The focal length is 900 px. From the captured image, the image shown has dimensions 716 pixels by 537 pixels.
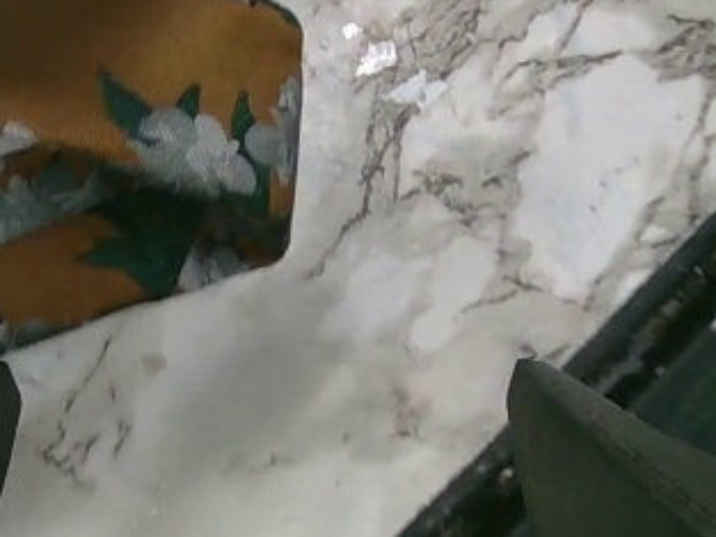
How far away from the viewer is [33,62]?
121 mm

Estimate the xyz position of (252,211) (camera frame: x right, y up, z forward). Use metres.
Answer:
(-0.016, 0.009, 0.134)

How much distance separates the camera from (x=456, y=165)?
19.0 cm

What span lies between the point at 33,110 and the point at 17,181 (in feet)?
0.128

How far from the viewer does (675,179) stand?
213 mm

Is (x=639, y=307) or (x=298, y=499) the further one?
(x=639, y=307)

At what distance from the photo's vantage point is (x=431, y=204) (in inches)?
7.47

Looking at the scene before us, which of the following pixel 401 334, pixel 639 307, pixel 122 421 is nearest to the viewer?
pixel 122 421

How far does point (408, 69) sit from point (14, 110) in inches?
3.43

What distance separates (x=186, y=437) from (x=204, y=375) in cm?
1.3

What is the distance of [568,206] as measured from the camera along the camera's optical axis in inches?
8.00

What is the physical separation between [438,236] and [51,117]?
95 mm

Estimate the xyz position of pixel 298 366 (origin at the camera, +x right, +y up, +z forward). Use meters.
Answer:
(-0.013, -0.020, 0.186)

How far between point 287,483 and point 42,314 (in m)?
0.067

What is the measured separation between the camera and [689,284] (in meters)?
0.223

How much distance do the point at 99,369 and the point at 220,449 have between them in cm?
3.1

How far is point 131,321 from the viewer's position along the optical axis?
17.0 centimetres

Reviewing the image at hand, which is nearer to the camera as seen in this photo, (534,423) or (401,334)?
(534,423)

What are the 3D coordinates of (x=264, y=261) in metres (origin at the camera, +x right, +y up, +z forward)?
(-0.017, 0.001, 0.159)

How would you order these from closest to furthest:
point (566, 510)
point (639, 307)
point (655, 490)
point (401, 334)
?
point (655, 490)
point (566, 510)
point (401, 334)
point (639, 307)

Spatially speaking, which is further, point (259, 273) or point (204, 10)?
point (259, 273)

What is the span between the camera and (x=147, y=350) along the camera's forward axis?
17.2 cm

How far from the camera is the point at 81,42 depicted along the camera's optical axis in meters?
0.124
